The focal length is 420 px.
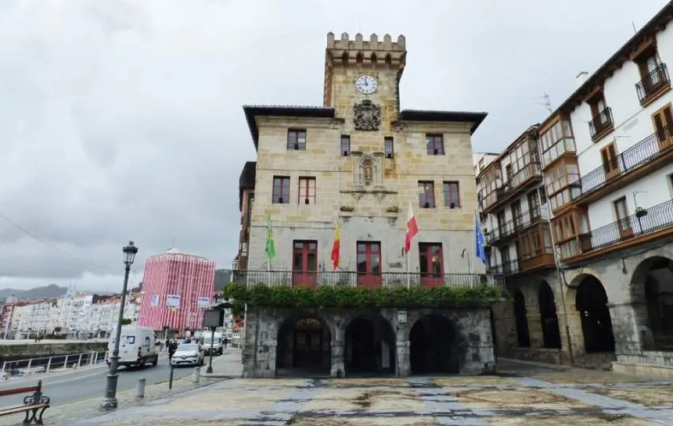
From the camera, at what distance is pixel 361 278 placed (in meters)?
23.5

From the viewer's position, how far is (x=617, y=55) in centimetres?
2144

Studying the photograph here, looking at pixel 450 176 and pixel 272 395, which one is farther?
pixel 450 176

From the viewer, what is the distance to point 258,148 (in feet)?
82.8

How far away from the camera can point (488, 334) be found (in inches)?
872

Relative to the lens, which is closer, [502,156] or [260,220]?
[260,220]

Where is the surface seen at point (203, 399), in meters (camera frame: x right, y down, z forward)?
(-4.72, 6.63, 14.78)

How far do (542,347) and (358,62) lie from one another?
74.8ft

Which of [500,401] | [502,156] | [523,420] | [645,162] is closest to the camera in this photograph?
[523,420]

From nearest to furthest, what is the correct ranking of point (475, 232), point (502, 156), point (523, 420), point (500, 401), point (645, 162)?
1. point (523, 420)
2. point (500, 401)
3. point (645, 162)
4. point (475, 232)
5. point (502, 156)

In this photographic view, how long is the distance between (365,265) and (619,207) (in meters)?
13.8

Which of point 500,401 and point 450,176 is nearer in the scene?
point 500,401

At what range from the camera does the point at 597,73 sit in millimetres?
22882

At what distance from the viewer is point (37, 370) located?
30473mm

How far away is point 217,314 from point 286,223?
625 centimetres

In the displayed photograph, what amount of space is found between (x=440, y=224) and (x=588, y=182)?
870 centimetres

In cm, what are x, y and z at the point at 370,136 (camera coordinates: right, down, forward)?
(213, -481, 2597)

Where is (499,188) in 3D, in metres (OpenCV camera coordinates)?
(12.89, -1.93, 32.82)

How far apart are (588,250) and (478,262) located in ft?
19.4

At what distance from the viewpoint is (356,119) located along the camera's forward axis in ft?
85.7

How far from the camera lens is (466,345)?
22.1 meters

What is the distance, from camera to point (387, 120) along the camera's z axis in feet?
86.2

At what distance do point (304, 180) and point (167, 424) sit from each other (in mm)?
16596
